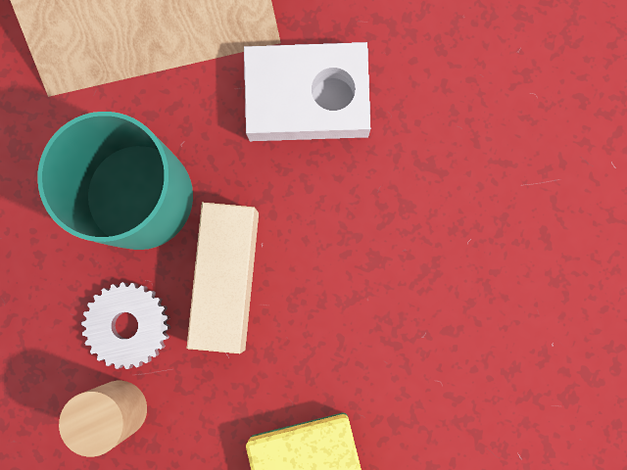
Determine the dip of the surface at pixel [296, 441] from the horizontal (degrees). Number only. 0
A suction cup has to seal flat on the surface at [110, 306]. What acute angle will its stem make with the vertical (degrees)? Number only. 0
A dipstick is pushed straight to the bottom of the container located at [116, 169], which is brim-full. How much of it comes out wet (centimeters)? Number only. 8
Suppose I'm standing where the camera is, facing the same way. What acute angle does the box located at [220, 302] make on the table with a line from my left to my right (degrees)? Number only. 85
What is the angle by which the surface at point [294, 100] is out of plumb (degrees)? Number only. 90
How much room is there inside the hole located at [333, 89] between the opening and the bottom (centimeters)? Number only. 2
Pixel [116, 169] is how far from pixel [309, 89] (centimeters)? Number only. 12
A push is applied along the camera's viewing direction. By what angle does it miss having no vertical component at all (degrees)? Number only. 86
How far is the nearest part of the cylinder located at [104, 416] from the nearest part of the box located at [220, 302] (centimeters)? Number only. 4
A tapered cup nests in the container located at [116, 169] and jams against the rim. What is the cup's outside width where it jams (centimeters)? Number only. 6
